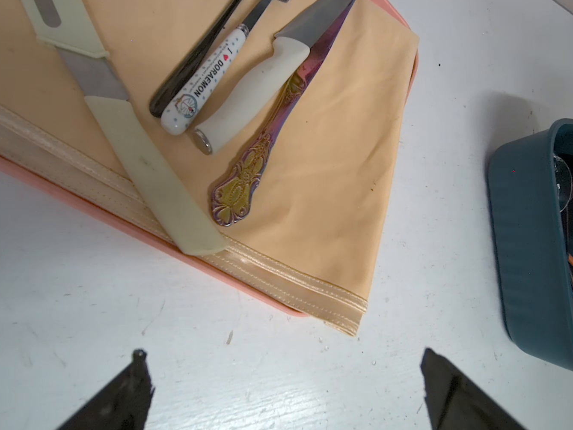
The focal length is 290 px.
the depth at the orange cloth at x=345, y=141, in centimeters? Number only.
23
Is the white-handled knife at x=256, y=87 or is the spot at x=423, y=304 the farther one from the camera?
spot at x=423, y=304
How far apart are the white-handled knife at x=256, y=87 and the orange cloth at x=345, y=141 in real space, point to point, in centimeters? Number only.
8
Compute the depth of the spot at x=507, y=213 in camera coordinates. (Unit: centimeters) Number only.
30
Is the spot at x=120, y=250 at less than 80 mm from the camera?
No
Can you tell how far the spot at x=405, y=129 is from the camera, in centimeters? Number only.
27
